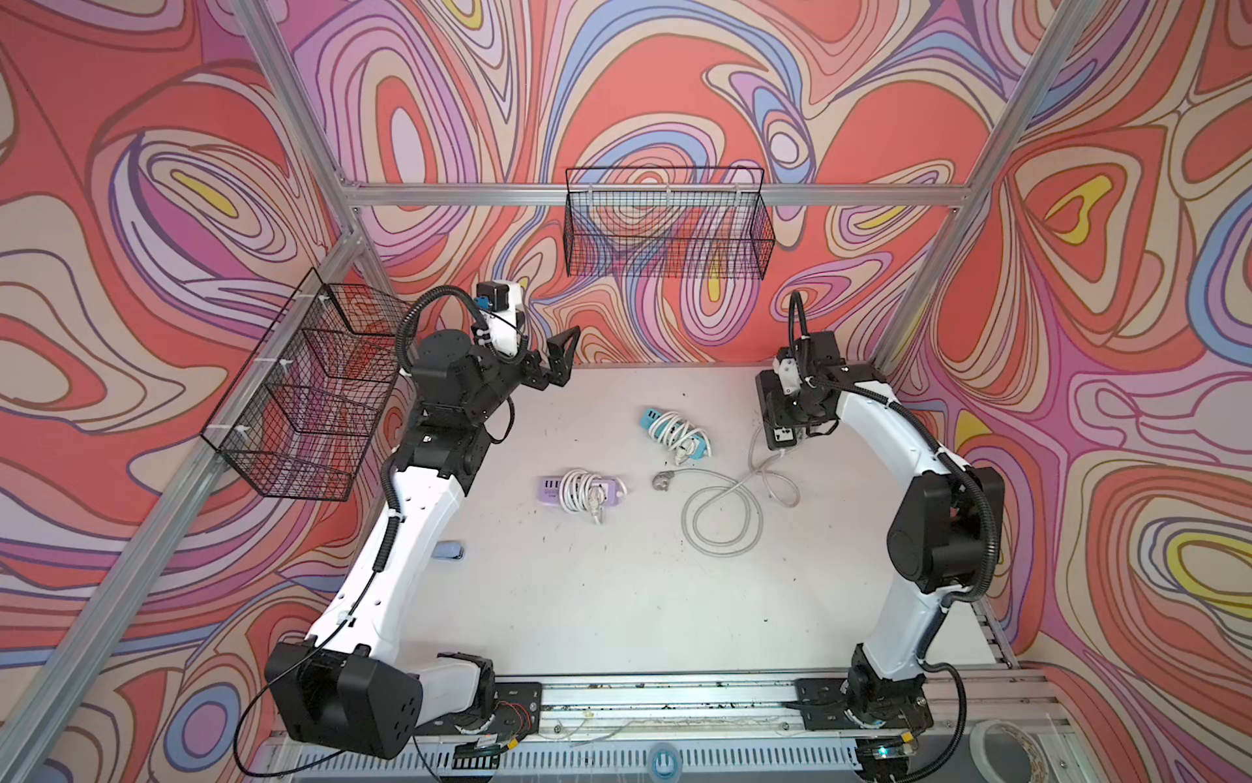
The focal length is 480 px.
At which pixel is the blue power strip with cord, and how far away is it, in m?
(687, 443), 0.997 m
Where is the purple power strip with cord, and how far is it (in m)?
(580, 491), 0.920 m
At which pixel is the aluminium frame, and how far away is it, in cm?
(962, 195), 91.0 cm
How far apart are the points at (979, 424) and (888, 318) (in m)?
0.36
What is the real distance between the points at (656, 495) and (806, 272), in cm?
59.9
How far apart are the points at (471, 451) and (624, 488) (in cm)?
44.0
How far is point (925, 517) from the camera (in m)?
0.49
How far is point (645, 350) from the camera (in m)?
1.23
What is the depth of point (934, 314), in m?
1.05
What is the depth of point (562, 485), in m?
0.93
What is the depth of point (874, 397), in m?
0.61
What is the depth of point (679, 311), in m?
1.15
